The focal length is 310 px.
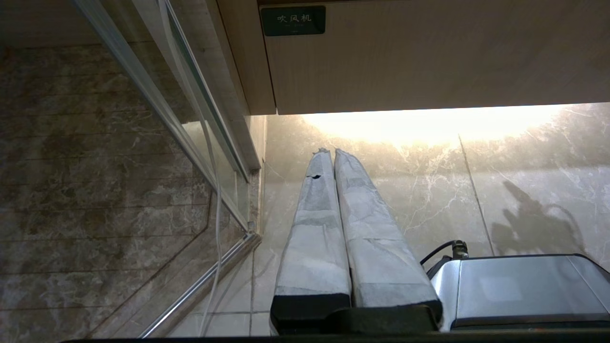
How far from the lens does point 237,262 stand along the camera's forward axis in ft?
2.216

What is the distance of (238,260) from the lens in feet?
2.219

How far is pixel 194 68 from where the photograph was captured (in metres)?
0.418

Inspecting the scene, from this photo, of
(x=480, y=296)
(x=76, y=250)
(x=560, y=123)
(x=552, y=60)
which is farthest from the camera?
(x=560, y=123)

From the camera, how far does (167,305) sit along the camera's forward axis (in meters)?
0.621

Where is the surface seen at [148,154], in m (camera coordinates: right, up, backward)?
(-0.395, 0.054, -0.791)

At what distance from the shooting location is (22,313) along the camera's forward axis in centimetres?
62.9

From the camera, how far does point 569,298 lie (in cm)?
46.1

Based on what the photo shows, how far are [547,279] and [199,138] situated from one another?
573mm

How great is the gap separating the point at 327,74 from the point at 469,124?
0.493m

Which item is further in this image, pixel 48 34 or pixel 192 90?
pixel 48 34

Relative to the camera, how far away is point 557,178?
756 millimetres

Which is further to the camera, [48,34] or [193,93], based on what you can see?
[48,34]

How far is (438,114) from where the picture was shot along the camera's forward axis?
2.772 ft

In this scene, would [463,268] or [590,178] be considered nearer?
[463,268]

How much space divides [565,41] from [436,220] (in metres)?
0.413

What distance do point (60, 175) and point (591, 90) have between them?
4.044ft

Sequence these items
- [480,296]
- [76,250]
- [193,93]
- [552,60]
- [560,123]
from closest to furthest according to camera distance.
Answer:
[193,93], [480,296], [552,60], [76,250], [560,123]

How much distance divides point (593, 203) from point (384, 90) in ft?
1.975

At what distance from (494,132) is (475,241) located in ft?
1.041

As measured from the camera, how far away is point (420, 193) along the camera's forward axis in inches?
29.48

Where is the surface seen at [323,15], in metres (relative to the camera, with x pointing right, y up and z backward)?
(0.030, 0.234, -0.449)

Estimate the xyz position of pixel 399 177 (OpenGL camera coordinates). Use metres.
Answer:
(0.242, -0.005, -0.772)
